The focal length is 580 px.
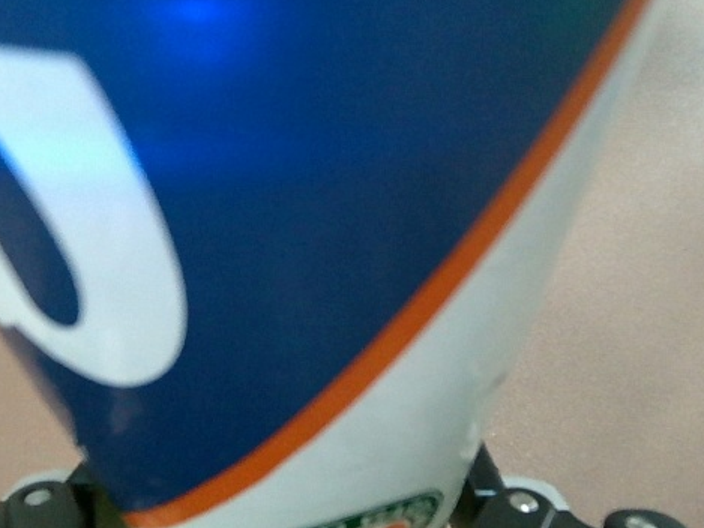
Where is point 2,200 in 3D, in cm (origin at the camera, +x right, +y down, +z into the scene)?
(-4.8, -0.9, 7.7)

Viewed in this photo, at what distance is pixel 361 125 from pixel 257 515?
52 mm

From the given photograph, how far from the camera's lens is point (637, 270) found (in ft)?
0.91

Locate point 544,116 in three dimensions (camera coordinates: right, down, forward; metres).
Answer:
(0.046, -0.035, 0.138)

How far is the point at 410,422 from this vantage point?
0.263ft

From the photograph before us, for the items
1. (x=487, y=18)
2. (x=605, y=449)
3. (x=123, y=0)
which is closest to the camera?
(x=123, y=0)

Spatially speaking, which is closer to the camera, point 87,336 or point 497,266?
point 87,336

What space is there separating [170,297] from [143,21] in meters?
0.04

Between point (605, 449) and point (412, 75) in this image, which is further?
point (605, 449)

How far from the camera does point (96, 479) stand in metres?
0.12

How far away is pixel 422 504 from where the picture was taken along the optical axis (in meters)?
0.09

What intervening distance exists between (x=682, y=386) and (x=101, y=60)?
245mm

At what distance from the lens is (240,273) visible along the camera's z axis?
76 mm

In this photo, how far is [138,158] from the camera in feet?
0.23

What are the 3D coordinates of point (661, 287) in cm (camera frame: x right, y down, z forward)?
(14.2, 1.0, 27.1)

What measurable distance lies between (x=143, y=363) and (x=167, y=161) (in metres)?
0.03

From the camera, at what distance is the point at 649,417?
0.742ft

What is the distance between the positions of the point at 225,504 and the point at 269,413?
0.01 m

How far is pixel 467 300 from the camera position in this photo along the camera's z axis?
128 mm

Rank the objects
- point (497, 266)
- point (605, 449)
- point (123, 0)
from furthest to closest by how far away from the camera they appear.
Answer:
point (605, 449) > point (497, 266) > point (123, 0)

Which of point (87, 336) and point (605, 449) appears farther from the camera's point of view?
point (605, 449)

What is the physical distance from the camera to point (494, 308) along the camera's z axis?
0.17 metres
